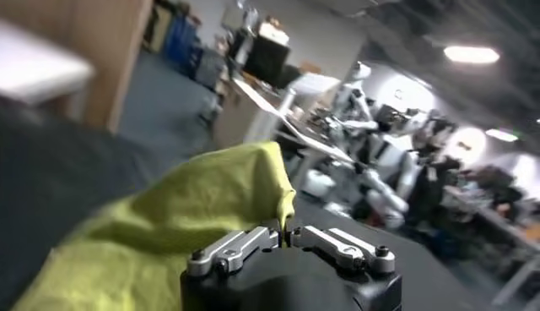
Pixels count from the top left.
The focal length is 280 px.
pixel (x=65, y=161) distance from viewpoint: 36.4cm
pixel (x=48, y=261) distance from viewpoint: 24.7cm
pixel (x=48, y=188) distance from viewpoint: 31.5cm
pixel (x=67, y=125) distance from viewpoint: 43.1cm
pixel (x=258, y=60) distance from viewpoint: 211.0cm
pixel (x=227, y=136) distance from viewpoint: 131.8cm
